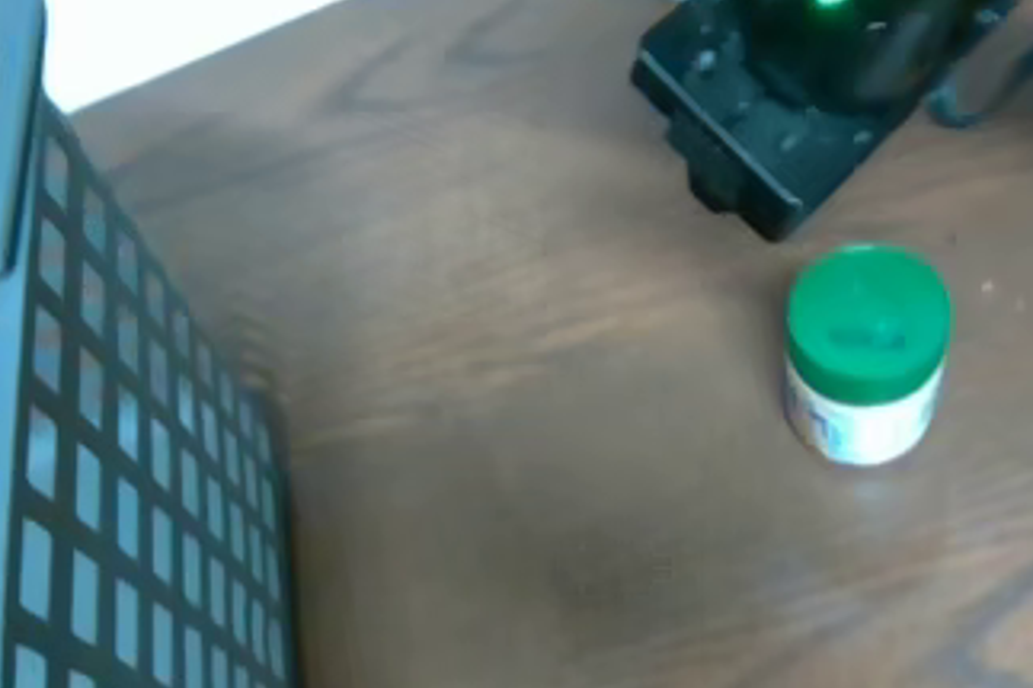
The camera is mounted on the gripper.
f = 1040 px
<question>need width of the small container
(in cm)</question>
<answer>around 6.1 centimetres</answer>
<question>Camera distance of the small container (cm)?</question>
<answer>around 42.0 centimetres</answer>
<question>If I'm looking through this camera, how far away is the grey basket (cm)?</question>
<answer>around 25.4 centimetres</answer>
